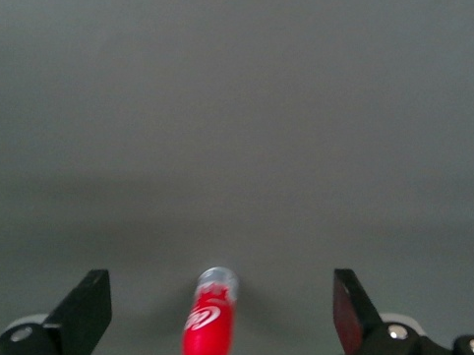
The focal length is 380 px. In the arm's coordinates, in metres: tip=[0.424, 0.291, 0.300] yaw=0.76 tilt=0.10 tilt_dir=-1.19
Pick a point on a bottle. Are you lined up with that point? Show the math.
Bottle: pixel (207, 336)
Spot straight below the gripper: (243, 134)
Gap right in the picture ≈ -0.036 m
Gap up in the picture ≈ -0.189 m
Picture right, in the arm's axes = (cos(yaw), sin(yaw)) = (cos(0.76), sin(0.76)) = (0.725, 0.689)
Picture up, in the arm's axes = (-sin(yaw), cos(yaw)) = (-0.689, 0.725)
Move = gap right * picture right + gap up * picture up = -0.036 * (0.725, 0.689) + (-0.189) * (-0.689, 0.725) = (0.104, -0.162) m
New position = tip + move = (0.424, 0.291) + (0.104, -0.162) = (0.528, 0.129) m
Distance to move = sqrt(0.104^2 + (-0.162)^2) = 0.193 m
Lined up (within 0.02 m)? 0.193 >= 0.02, so no
